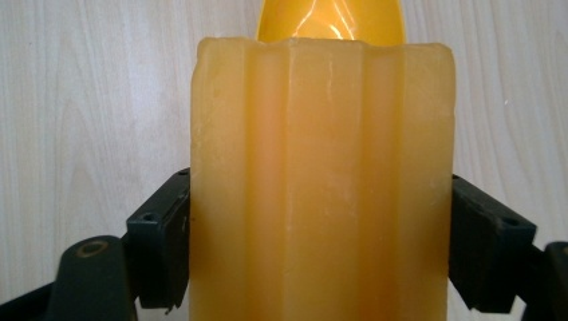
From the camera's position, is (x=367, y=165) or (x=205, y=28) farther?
(x=205, y=28)

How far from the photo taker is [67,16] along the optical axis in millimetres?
189

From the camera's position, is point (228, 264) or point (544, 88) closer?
point (228, 264)

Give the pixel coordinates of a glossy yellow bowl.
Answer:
(331,20)

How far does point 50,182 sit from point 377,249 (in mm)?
203

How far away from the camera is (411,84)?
0.239 ft

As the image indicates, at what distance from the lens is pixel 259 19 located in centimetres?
19.7

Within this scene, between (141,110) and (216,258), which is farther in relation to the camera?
(141,110)

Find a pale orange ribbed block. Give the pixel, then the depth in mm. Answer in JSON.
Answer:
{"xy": [322, 181], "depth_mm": 72}

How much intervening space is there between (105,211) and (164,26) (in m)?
0.13

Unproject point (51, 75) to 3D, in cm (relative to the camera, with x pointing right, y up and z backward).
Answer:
(-15.0, 5.5, -18.6)

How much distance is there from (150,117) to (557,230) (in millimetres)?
300

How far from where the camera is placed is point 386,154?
7.3cm

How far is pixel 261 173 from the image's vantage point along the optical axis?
0.07 metres

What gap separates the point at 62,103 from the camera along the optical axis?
186mm

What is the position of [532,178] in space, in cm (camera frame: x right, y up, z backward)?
(18.3, -1.4, -21.2)

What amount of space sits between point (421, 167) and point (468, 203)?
1.4cm

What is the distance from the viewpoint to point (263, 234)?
0.07 meters

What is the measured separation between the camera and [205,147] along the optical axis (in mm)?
74

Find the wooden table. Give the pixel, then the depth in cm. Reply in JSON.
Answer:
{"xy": [94, 100], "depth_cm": 18.8}
